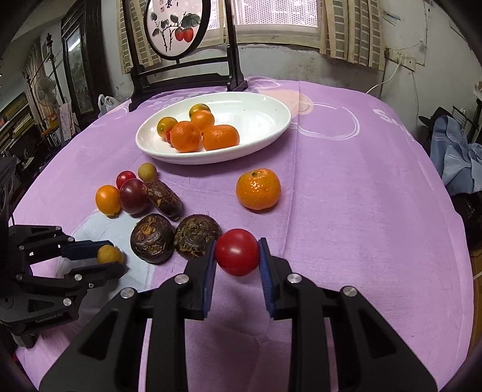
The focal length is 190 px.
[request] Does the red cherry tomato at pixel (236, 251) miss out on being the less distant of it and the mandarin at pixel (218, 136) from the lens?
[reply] no
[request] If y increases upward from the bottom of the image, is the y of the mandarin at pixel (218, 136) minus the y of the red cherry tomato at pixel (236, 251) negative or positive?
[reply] positive
